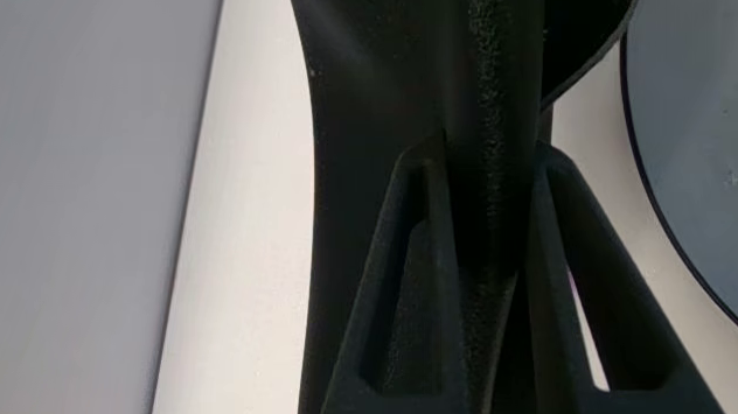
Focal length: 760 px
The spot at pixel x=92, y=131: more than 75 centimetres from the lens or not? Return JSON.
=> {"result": false}
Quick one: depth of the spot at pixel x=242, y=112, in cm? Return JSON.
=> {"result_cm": 34.2}
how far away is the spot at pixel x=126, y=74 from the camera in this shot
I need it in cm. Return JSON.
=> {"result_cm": 31.0}
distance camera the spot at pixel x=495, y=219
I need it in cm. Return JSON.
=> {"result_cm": 11.6}
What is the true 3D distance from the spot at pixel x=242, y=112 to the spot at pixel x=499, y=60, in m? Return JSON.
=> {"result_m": 0.249}
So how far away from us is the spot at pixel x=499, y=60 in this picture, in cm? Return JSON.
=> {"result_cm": 10.5}
